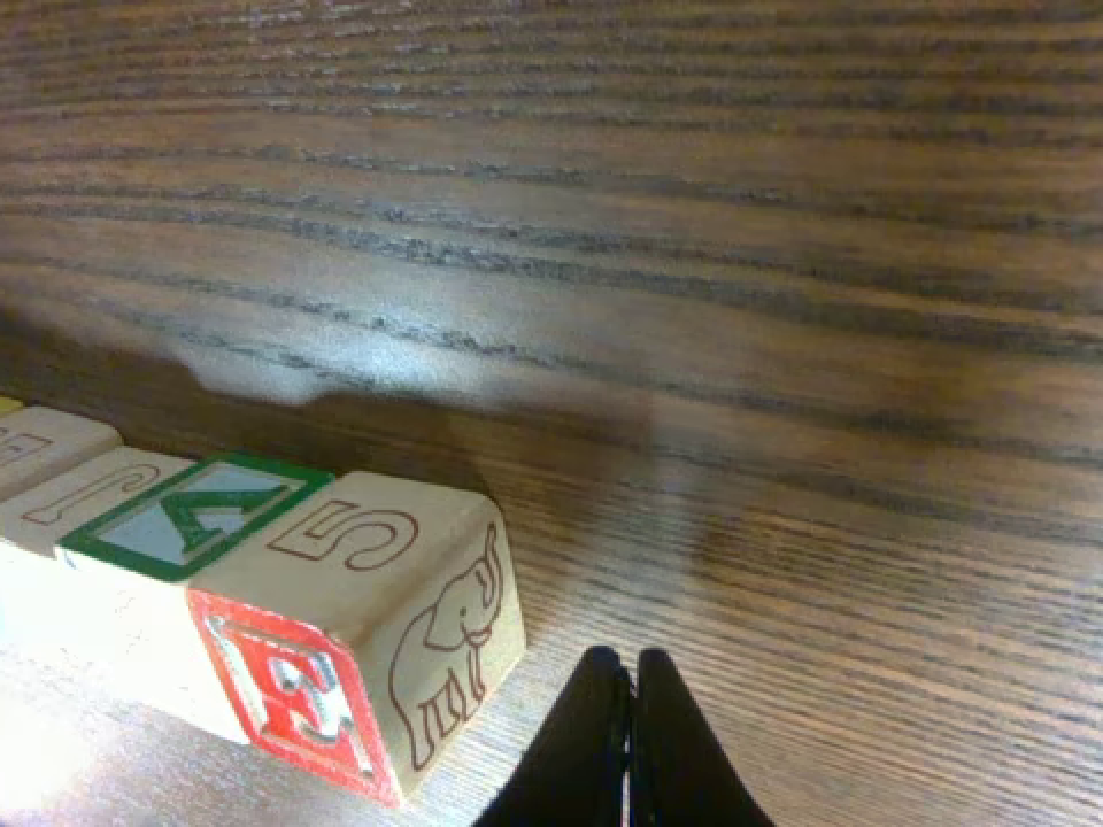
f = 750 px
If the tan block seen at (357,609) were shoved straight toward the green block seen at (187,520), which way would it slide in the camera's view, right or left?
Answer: left
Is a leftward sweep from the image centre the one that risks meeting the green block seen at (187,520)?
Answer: yes
